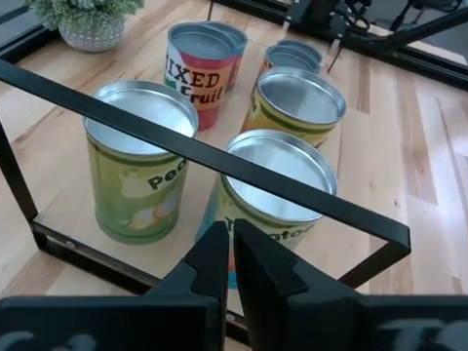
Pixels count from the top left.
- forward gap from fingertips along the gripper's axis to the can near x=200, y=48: 226 millimeters
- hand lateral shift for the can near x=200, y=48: 11 millimeters left
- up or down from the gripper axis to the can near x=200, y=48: up
